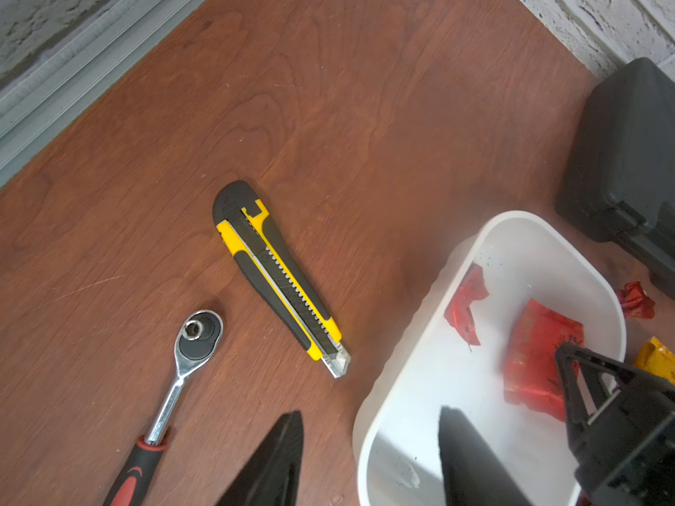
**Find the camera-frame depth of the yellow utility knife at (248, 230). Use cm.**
Approximately 23.5 centimeters.

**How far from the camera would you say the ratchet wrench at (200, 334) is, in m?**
Approximately 0.197 meters.

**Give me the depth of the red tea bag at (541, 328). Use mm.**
Approximately 282 millimeters.

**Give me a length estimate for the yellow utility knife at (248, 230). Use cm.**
Approximately 16.6 centimeters.

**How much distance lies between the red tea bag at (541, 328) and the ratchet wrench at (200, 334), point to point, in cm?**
Approximately 28.1 centimeters.

